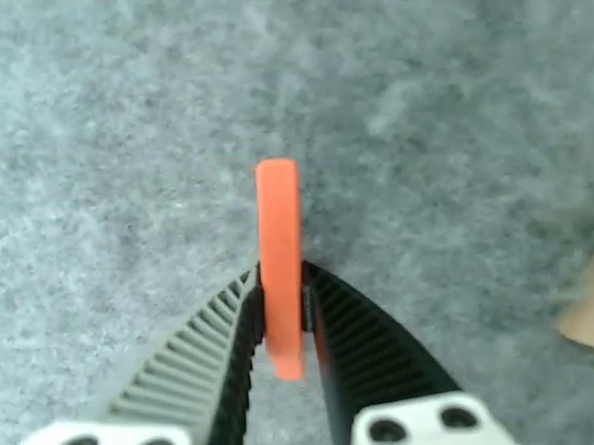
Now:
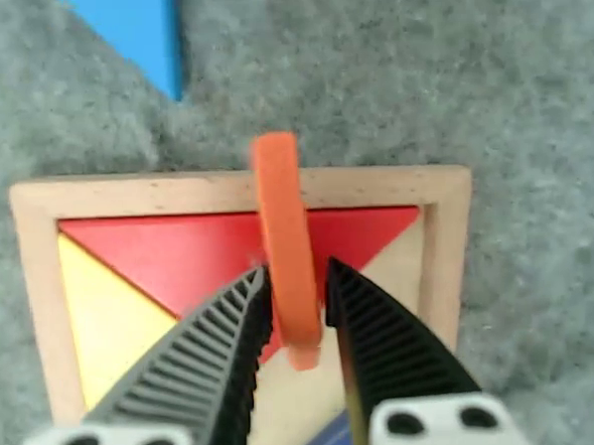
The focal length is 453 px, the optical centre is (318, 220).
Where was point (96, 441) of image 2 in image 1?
on the gripper
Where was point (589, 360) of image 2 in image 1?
out of view
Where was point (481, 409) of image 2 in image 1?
on the gripper
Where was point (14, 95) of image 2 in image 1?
out of view
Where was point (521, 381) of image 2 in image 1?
out of view
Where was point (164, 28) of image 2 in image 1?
out of view
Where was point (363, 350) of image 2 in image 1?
on the gripper
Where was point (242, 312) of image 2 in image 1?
on the gripper
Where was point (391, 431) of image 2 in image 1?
on the gripper
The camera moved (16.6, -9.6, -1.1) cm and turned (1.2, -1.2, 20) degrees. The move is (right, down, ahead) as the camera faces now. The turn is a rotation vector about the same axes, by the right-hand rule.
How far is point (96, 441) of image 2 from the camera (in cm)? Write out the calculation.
Match in image 1: it moves with the camera, so can't triangulate
Estimated depth ~ 7.0 cm
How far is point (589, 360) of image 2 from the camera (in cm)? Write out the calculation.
Match in image 1: out of view, so can't triangulate
Estimated depth ~ 16.0 cm
